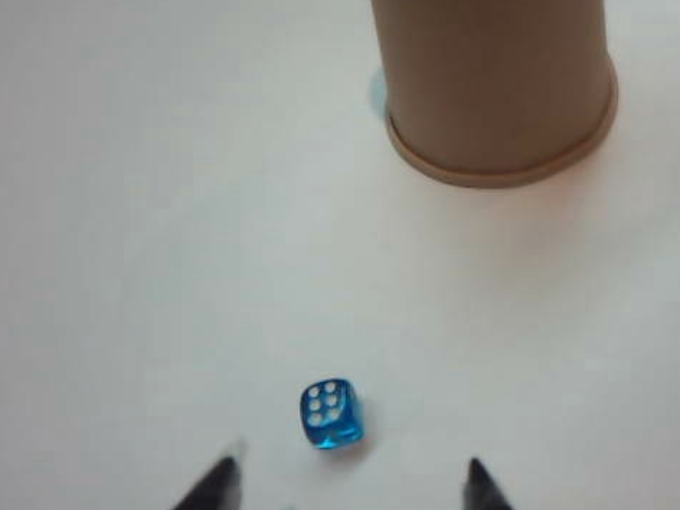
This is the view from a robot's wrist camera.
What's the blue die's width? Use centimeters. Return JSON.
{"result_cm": 1.3}
